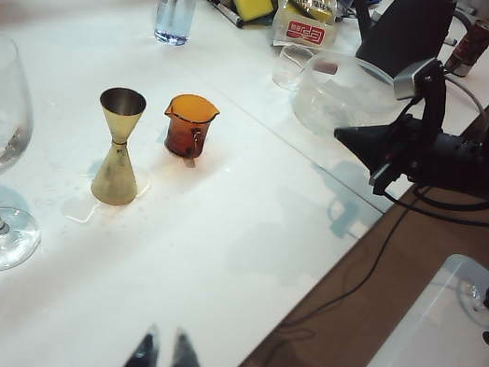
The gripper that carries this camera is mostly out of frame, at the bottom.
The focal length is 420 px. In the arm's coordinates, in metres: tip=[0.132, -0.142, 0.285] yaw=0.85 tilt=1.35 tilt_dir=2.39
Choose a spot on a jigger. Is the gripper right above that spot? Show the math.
Jigger: at (119, 147)
Where the gripper would land: below the picture
Gap right in the picture ≈ -0.056 m
Gap up in the picture ≈ 0.300 m
Picture right, in the arm's axes = (cos(yaw), sin(yaw)) = (cos(0.85), sin(0.85)) = (0.660, 0.751)
Picture up, in the arm's axes = (-sin(yaw), cos(yaw)) = (-0.751, 0.660)
Move = gap right × picture right + gap up × picture up = -0.056 × (0.660, 0.751) + 0.300 × (-0.751, 0.660) = (-0.262, 0.156) m
New position = tip + move = (0.132, -0.142) + (-0.262, 0.156) = (-0.130, 0.014) m
Length of the move = √((-0.262)² + 0.156²) = 0.305 m
Lined up (within 0.02 m)? 0.305 ≥ 0.02, so no
